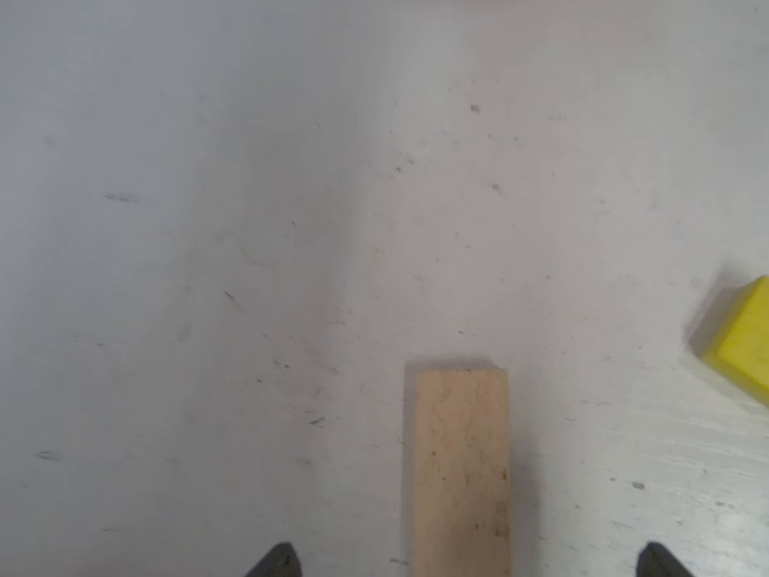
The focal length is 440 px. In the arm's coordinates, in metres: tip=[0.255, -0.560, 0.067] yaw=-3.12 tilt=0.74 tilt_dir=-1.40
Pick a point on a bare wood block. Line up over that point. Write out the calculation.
Bare wood block: at (461, 463)
Spot straight below the gripper: (468, 516)
Error right in the picture ≈ -0.002 m
Error up in the picture ≈ 0.014 m
Picture right, in the arm's axes = (cos(yaw), sin(yaw)) = (cos(-3.12), sin(-3.12)) = (-1.000, -0.022)
Picture up, in the arm's axes = (-sin(yaw), cos(yaw)) = (0.022, -1.000)
Move = error right × picture right + error up × picture up = -0.002 × (-1.000, -0.022) + 0.014 × (0.022, -1.000) = (0.002, -0.014) m
Target = tip + move = (0.255, -0.560) + (0.002, -0.014) = (0.257, -0.574) m
Distance to move = √(0.002² + (-0.014)²) = 0.014 m
Lined up before moving (within 0.02 m)? 0.014 < 0.02, so yes
